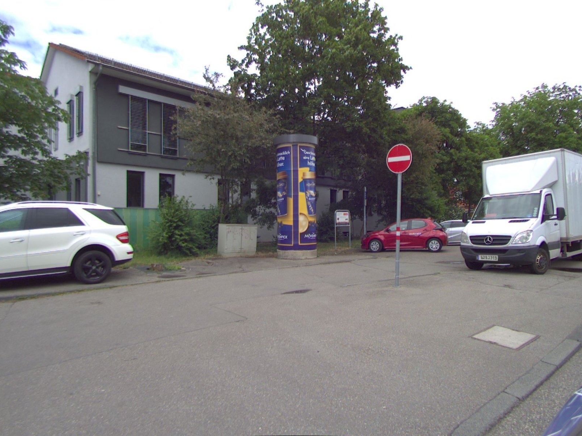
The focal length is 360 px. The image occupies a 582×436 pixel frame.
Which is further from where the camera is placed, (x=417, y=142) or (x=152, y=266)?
(x=417, y=142)

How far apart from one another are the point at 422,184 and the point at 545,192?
503 inches

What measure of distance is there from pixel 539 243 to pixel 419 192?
1365 cm

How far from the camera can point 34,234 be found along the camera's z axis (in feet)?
24.6

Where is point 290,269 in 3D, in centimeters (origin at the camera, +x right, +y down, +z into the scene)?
(-3, 141, 1020)

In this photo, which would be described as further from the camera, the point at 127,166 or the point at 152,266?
the point at 127,166

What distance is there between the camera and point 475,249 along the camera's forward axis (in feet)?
32.4

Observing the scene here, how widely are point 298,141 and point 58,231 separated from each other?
7527 millimetres

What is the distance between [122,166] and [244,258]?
26.4 ft

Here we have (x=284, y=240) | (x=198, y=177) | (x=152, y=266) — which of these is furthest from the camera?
(x=198, y=177)

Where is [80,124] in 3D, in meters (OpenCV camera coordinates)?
(-9.55, -4.10, 16.51)

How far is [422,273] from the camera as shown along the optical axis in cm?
891

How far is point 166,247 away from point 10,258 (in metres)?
5.77

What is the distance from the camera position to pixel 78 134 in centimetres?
1626

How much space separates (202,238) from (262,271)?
4571 millimetres

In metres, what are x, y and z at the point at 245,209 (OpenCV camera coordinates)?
(-2.16, -0.40, 17.23)

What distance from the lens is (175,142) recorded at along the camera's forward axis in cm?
1767

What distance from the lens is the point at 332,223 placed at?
2110cm

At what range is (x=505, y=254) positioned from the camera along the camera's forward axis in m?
9.27

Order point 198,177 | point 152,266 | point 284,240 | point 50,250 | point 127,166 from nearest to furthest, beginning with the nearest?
point 50,250 < point 152,266 < point 284,240 < point 127,166 < point 198,177

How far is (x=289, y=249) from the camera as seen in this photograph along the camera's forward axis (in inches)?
488

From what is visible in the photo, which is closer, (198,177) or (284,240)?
(284,240)

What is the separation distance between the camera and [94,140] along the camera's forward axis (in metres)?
15.3
